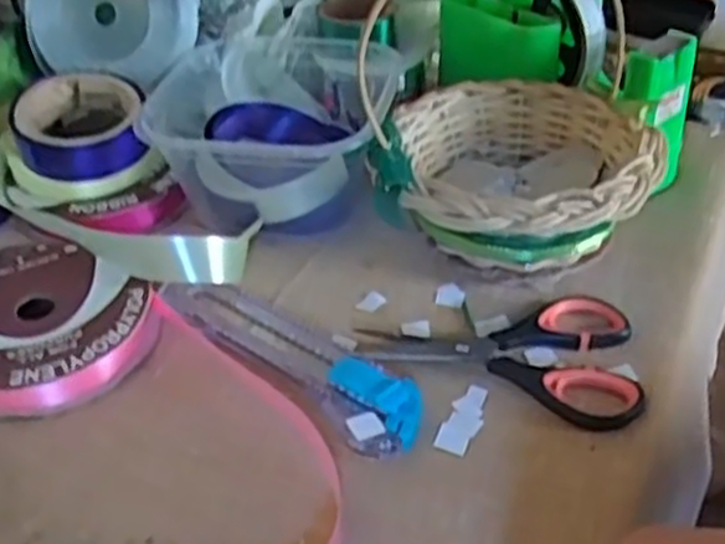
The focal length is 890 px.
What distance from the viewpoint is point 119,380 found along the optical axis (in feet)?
1.236

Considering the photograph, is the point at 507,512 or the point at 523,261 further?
the point at 523,261

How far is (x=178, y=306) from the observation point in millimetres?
410

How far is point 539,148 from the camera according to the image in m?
0.466

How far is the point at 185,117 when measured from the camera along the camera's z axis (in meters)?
0.508

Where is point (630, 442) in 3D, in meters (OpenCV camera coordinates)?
(0.103, 0.066, 0.339)

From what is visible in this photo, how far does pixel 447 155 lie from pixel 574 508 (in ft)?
0.690

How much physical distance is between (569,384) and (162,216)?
0.229m

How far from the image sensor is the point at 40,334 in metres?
0.377

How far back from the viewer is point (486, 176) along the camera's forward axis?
441 mm

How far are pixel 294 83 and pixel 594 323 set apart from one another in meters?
0.227

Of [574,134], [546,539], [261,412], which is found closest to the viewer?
[546,539]

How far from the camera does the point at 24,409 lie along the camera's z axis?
1.219ft

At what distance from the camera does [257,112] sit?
48.3cm

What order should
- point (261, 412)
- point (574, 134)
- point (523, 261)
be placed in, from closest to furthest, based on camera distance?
point (261, 412) → point (523, 261) → point (574, 134)

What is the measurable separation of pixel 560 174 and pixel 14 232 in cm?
28.2

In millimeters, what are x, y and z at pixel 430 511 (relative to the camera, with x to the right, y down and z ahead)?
(24, 86, 320)

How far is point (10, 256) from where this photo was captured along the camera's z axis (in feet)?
1.371

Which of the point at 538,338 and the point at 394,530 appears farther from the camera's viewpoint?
the point at 538,338

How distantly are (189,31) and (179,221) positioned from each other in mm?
102

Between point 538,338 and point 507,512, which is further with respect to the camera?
point 538,338

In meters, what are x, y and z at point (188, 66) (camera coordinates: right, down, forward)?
(-0.093, -0.110, 0.483)

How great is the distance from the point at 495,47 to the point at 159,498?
0.980 ft
